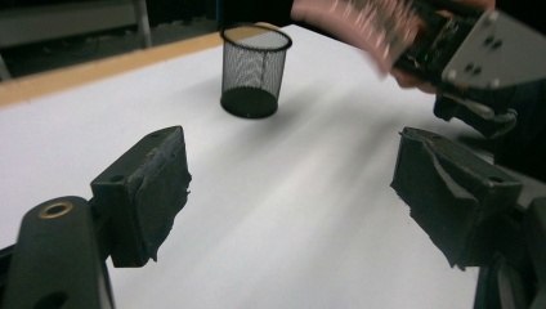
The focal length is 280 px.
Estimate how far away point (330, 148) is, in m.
0.35
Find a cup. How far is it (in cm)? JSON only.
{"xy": [260, 80], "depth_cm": 34.8}
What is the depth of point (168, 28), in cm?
190.8
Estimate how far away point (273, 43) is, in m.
0.37
